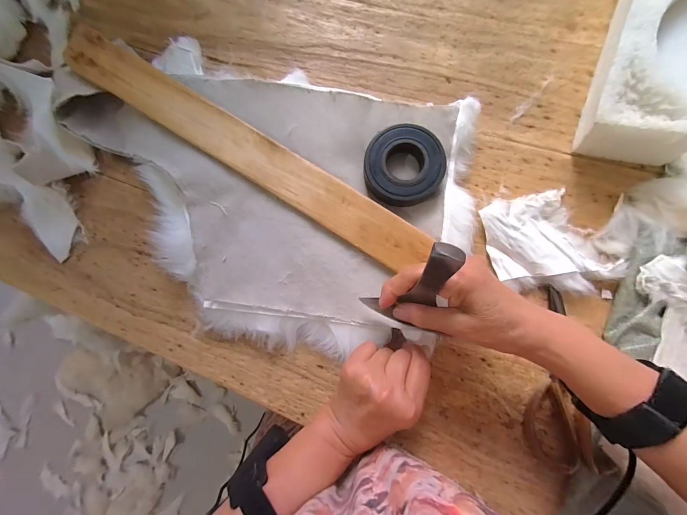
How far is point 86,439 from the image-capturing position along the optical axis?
128.5cm

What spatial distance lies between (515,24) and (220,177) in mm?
407

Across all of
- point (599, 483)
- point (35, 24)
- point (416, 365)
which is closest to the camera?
point (416, 365)

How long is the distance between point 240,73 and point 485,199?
1.104 feet

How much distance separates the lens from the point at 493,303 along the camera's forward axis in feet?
0.75

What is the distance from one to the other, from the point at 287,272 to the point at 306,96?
205mm

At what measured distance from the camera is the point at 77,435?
1299 mm

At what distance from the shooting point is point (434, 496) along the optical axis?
201mm

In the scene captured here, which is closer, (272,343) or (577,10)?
(272,343)

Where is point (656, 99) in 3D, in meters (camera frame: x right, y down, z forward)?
(0.311, -0.157, 0.289)

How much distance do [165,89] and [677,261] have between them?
593 mm

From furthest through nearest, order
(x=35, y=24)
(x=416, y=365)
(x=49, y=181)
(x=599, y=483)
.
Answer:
(x=35, y=24) > (x=49, y=181) > (x=599, y=483) > (x=416, y=365)

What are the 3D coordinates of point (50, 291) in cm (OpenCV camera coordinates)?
(-35.3, 4.1, 35.0)

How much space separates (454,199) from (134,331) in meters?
0.40

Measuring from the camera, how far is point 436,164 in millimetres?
315

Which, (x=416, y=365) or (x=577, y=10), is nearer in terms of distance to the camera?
(x=416, y=365)

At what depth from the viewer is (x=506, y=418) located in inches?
12.59

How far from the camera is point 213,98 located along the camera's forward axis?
334 millimetres

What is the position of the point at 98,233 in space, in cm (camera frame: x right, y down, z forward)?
(-30.1, -2.9, 35.8)

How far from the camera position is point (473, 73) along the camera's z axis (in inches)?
14.21

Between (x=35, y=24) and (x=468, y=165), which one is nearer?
(x=468, y=165)

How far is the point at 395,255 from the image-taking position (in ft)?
1.03

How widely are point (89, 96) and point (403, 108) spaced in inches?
14.88
